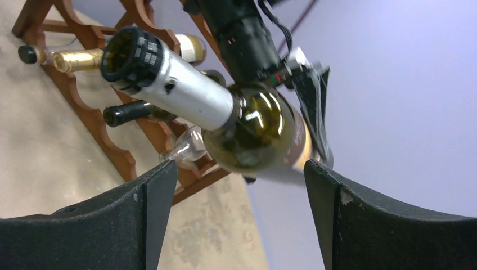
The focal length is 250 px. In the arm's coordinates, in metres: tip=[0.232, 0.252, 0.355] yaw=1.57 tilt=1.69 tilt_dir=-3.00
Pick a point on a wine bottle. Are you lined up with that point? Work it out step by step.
Wine bottle: at (121, 113)
Where the gripper would land if it went straight down: below the picture
Error right in the picture ≈ -0.045 m
Error up in the picture ≈ 0.188 m
Picture right, in the arm's axes = (cos(yaw), sin(yaw)) = (cos(1.57), sin(1.57)) = (0.001, 1.000)
Picture up, in the arm's axes = (-sin(yaw), cos(yaw)) = (-1.000, 0.001)
Move = error right × picture right + error up × picture up = -0.045 × (0.001, 1.000) + 0.188 × (-1.000, 0.001) = (-0.188, -0.045) m
Goal = tip + move = (0.232, 0.252) + (-0.188, -0.045) = (0.044, 0.207) m
Length of the move = √((-0.188)² + (-0.045)²) = 0.193 m
Lined up (within 0.02 m)? 0.193 ≥ 0.02, so no
